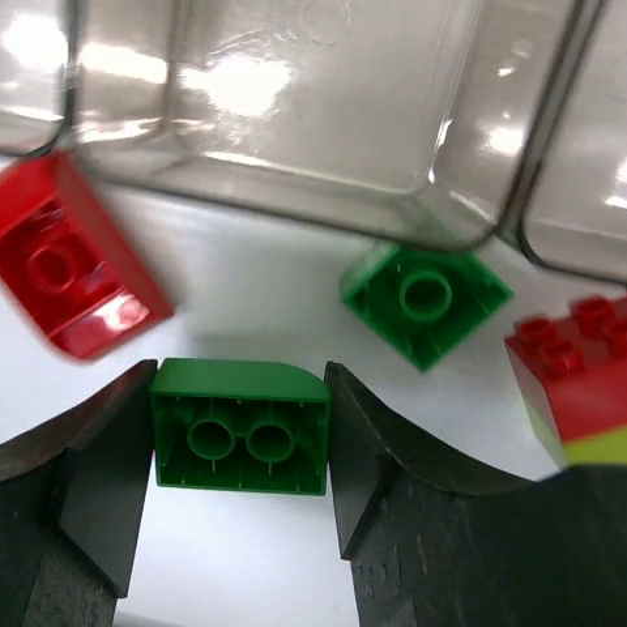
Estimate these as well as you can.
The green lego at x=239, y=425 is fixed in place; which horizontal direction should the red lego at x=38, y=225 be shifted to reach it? Right
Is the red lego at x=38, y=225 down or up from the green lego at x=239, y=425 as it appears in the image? Up
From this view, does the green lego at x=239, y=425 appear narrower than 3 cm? No
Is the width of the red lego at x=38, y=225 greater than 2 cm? Yes
